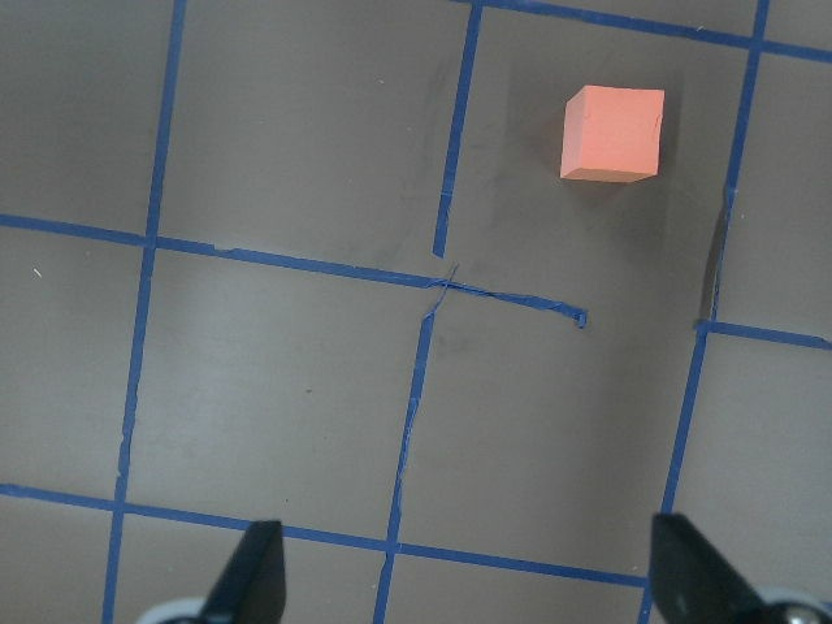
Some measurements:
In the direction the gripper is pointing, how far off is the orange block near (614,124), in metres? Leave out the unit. 0.309
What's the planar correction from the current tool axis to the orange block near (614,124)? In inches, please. right by 5.1 / up by 6.6
